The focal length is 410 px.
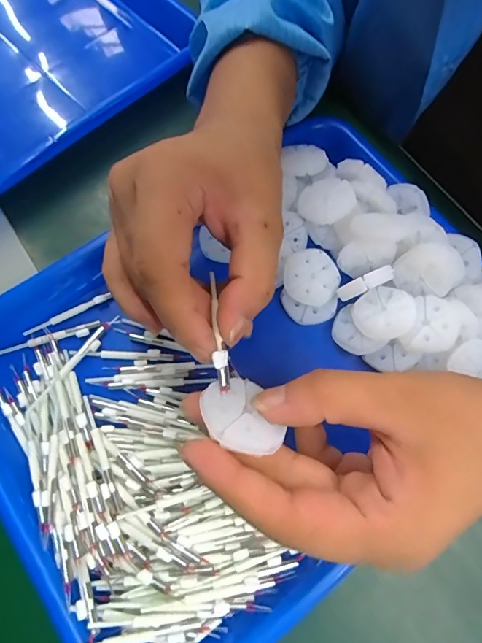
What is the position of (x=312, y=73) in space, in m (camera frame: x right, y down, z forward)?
(0.051, -0.176, 0.287)

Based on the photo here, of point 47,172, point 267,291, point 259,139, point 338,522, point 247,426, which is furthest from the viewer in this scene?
point 47,172

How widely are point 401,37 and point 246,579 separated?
1.131ft

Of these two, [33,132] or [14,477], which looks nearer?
[14,477]

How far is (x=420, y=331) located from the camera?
252 millimetres

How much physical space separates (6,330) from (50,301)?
0.105ft

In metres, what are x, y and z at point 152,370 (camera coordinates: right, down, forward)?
(-0.057, 0.032, 0.269)

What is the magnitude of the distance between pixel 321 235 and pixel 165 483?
0.190 metres

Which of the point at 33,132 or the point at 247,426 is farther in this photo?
the point at 33,132

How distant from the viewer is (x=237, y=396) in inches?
6.95

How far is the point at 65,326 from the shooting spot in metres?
0.278

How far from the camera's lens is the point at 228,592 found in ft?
0.701

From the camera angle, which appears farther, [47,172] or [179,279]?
[47,172]

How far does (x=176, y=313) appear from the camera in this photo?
0.171 metres

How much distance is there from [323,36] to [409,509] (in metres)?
0.291

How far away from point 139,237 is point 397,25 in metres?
0.237

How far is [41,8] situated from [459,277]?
430 millimetres

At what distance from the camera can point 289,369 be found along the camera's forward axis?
0.278 m

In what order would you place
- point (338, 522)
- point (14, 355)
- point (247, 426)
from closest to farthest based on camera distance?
point (338, 522), point (247, 426), point (14, 355)

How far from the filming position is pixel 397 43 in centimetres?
27.3

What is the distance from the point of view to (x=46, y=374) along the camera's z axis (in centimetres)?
26.2

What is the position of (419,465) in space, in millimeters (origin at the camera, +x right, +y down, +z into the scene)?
(67, 54, 152)

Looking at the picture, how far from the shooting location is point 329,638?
9.36 inches
